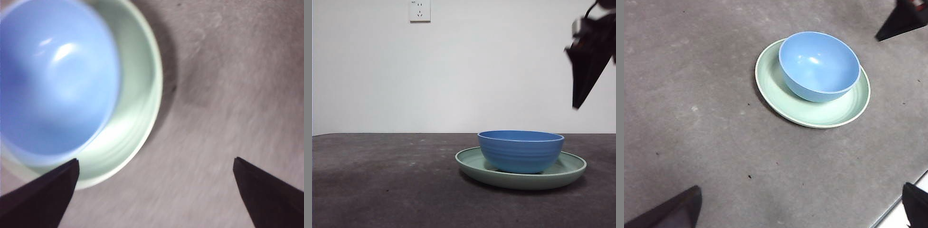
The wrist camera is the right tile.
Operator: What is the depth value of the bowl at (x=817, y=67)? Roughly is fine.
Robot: Looks like 19 inches.
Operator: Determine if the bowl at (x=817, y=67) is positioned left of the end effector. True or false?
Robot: False
